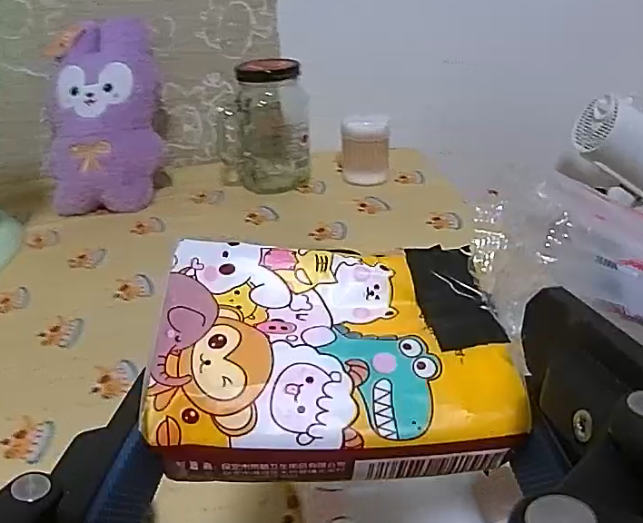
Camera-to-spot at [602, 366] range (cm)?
approximately 8.2 cm
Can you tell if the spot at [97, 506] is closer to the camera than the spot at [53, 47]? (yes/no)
yes
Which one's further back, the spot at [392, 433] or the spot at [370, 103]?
the spot at [370, 103]
